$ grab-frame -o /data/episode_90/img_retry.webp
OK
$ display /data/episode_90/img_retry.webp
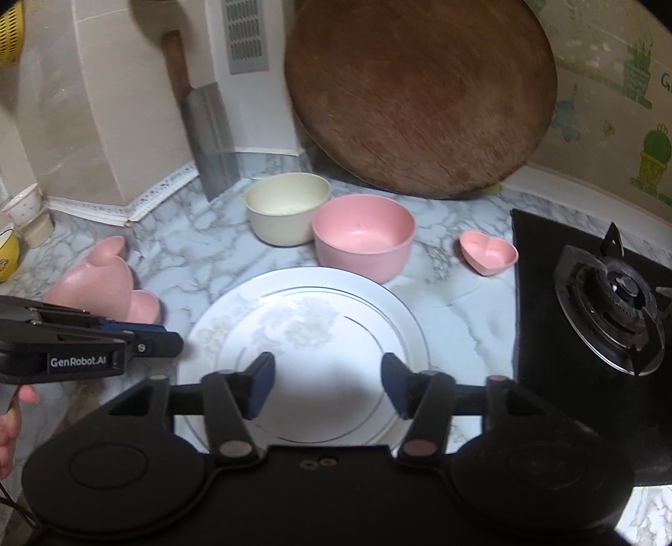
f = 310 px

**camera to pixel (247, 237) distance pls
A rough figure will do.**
roughly 41 cm

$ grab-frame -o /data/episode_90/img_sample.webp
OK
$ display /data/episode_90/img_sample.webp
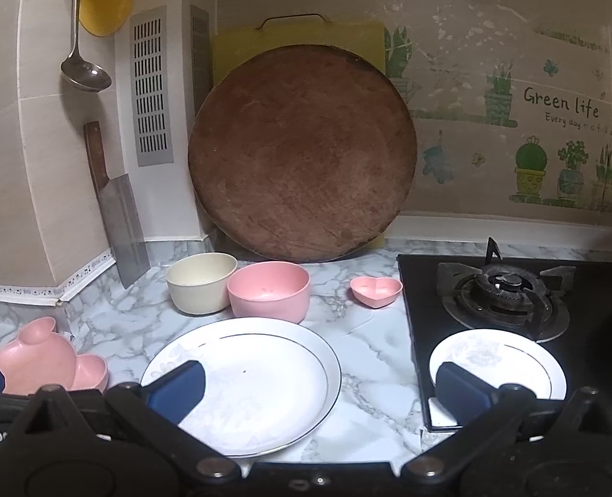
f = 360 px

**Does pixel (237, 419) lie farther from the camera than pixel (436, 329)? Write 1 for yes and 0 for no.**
0

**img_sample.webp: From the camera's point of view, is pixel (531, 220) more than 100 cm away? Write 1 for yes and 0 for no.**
0

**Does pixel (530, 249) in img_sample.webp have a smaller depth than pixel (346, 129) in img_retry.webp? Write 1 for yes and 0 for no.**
0

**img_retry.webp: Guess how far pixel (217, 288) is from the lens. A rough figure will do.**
roughly 35 cm

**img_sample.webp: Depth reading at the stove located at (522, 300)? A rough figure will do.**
roughly 41 cm

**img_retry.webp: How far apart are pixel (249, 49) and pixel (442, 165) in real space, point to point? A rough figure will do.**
roughly 35 cm

